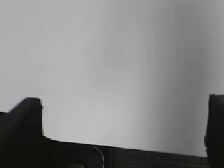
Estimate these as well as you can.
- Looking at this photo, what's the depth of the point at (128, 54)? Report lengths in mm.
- 348 mm
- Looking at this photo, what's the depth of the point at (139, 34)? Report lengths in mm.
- 346 mm
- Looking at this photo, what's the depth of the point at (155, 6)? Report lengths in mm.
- 343 mm
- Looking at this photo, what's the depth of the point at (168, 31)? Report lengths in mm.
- 343 mm
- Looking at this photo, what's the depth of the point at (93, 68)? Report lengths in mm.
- 352 mm
